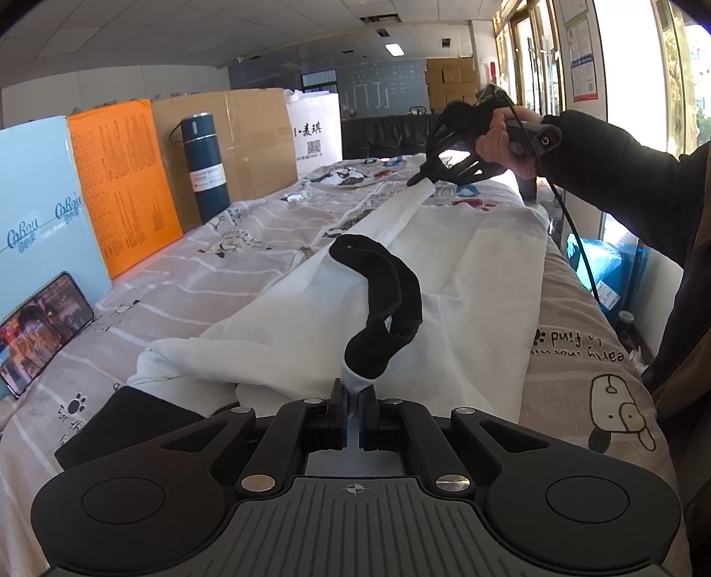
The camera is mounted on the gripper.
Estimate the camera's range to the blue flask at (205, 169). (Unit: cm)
about 51.1 cm
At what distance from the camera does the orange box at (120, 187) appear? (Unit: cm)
about 41.6 cm
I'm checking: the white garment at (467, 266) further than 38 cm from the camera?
nope
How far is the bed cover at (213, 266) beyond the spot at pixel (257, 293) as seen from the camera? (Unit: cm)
about 6.2 cm
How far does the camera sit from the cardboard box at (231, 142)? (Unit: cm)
about 62.7 cm
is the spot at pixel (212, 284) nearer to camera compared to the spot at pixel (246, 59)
yep
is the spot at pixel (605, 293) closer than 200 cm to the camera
yep
